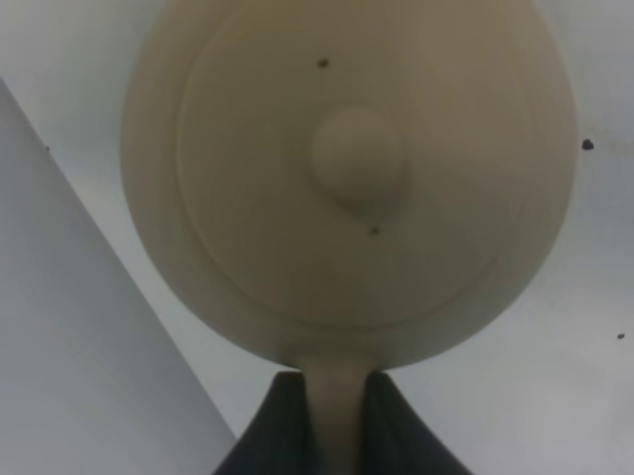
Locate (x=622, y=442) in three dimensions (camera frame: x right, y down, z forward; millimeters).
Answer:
(111, 75, 220)

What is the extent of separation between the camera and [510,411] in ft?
0.764

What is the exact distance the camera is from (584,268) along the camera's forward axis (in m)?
0.188

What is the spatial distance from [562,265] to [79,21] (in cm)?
18.0

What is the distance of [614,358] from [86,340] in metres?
0.233

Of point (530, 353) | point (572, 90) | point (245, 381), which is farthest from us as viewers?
point (245, 381)

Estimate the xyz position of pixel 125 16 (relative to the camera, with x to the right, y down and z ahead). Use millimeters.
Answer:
(-63, -73, 202)

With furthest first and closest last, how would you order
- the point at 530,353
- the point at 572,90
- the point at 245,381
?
the point at 245,381
the point at 530,353
the point at 572,90

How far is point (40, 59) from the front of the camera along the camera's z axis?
0.225m

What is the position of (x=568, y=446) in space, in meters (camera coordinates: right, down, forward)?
(0.096, 0.081, 0.232)

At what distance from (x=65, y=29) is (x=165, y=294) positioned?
0.116 meters

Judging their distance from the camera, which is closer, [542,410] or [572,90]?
[572,90]

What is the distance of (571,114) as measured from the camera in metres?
0.163

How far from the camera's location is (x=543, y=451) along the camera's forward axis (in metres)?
0.239

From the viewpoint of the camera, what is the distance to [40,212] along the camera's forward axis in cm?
26.6

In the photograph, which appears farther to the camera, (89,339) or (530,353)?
(89,339)

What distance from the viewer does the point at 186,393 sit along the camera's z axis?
313mm

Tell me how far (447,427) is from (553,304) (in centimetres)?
8.1

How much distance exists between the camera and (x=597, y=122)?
16.4cm

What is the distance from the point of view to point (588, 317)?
19.7cm

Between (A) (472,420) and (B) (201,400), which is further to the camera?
(B) (201,400)

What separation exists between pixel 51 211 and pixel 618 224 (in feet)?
0.731

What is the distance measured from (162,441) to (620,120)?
276 mm
